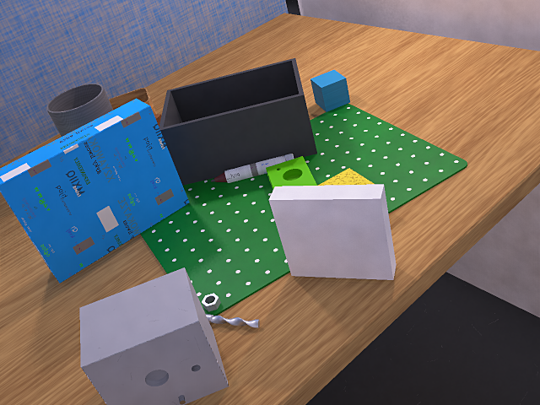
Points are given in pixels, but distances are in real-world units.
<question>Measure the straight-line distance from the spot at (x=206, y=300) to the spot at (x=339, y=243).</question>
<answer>153 mm.</answer>
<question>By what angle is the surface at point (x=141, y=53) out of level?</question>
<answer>90 deg.</answer>
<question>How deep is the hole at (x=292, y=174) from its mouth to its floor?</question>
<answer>10 mm.</answer>
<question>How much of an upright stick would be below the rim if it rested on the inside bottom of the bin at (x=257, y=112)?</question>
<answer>84 mm.</answer>
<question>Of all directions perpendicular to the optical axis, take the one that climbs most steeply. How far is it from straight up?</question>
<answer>35 deg.</answer>
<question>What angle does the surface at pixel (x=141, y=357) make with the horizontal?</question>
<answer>90 deg.</answer>
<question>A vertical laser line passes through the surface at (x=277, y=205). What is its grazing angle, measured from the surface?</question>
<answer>0 deg.</answer>
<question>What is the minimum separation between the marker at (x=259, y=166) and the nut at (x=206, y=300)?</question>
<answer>208 mm.</answer>
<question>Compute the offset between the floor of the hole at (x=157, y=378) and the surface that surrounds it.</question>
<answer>7 mm.</answer>
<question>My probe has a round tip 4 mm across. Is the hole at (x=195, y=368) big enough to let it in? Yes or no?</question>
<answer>Yes.</answer>
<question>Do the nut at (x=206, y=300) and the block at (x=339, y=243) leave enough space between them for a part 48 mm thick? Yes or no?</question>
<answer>Yes.</answer>
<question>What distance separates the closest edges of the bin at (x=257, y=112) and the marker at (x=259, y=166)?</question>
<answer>6 mm.</answer>
